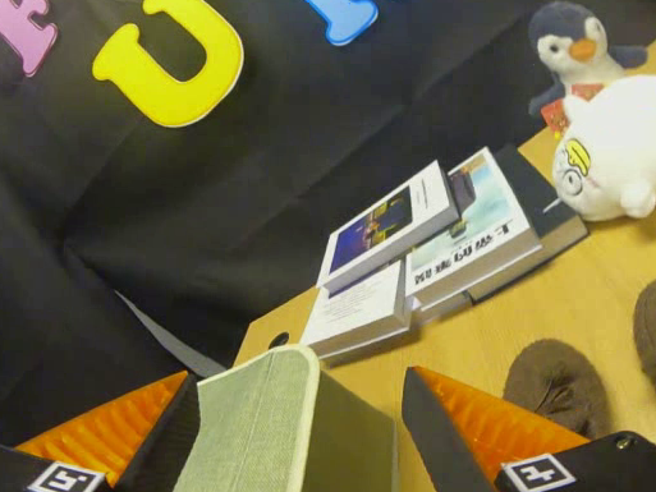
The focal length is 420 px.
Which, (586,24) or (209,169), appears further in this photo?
(209,169)

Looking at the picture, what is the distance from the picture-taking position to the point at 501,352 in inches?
15.60

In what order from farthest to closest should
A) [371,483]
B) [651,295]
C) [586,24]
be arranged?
[586,24]
[371,483]
[651,295]

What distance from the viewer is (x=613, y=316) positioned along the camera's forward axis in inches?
12.54

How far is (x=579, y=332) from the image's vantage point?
337mm

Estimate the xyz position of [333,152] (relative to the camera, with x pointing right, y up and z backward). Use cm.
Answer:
(1.2, 21.4, -82.1)

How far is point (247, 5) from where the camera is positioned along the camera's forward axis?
26.37 inches

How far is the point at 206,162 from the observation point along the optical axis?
86.6 centimetres

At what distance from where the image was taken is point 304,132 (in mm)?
806

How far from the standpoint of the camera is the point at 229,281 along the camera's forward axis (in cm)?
102.5

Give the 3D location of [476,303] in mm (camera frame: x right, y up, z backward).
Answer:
(177, -81, -477)

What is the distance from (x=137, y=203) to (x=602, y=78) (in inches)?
38.60

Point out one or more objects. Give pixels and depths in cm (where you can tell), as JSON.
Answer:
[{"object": "storage box", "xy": [269, 473]}, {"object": "white plush toy", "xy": [628, 146], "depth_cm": 33.1}, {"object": "penguin plush", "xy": [570, 50], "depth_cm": 38.7}]

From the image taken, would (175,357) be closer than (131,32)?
No

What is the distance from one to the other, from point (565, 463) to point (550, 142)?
668 mm

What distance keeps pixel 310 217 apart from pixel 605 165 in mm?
641

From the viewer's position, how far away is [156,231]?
0.978 meters

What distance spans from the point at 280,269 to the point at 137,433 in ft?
2.907
